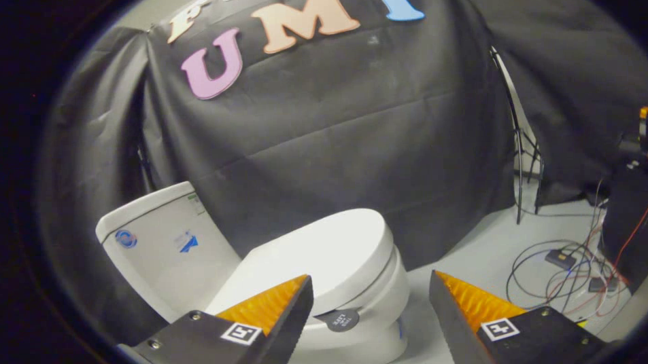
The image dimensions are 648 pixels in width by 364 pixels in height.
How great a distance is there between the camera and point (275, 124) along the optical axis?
2.530 ft

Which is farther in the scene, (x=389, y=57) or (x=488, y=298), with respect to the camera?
(x=389, y=57)

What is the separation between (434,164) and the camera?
2.368ft

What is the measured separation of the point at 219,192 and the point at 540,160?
1432 mm

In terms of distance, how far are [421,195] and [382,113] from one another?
14.57 inches

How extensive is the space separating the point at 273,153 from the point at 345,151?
0.260 m

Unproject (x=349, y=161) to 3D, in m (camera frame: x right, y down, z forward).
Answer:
(0.087, -0.080, 0.762)

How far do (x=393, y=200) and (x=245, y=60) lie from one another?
2.813 feet

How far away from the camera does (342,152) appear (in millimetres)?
760

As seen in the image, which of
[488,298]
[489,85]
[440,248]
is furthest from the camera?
[440,248]

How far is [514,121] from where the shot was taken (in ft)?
2.166

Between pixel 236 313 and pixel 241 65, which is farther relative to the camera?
pixel 241 65

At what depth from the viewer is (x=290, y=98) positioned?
74.5 cm

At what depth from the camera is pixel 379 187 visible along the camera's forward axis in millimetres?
767

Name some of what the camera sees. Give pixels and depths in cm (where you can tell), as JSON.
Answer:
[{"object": "thin black frame leg", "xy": [518, 166], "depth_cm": 73.7}, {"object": "bowl", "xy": [367, 334]}, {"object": "small dark round tag", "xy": [337, 319]}, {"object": "white tank", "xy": [160, 246]}]

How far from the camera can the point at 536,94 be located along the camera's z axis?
1.764ft

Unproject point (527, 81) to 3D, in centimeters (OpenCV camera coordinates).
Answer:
(80.4, -52.3, 54.4)

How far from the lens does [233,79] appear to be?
2.476 feet
